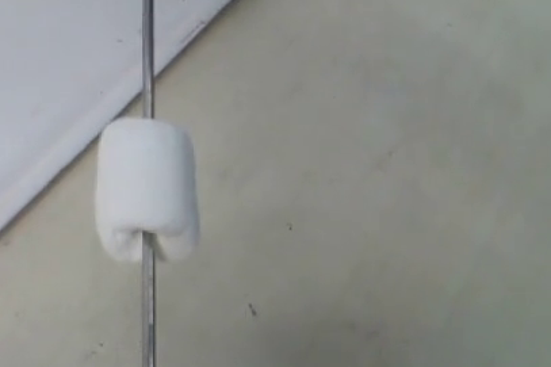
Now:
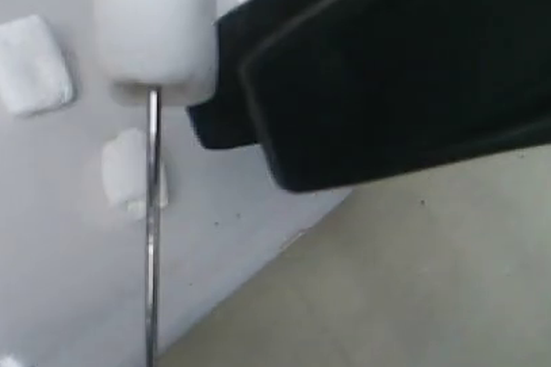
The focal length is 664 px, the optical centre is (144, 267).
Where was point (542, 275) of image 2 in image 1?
[491, 16]
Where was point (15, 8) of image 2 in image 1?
out of view
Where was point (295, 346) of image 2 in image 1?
[225, 126]
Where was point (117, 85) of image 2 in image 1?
moved
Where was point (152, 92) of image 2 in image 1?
moved
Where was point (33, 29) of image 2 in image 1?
out of view
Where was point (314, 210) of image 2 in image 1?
out of view
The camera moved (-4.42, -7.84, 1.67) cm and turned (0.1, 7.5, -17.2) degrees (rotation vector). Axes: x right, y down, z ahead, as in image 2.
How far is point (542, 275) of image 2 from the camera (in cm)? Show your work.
In image 1: (491, 16)
Lens distortion: too large to triangulate
Depth ≈ 34.0 cm
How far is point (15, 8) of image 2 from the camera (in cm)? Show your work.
In image 1: out of view, so can't triangulate
Depth ≈ 23.1 cm
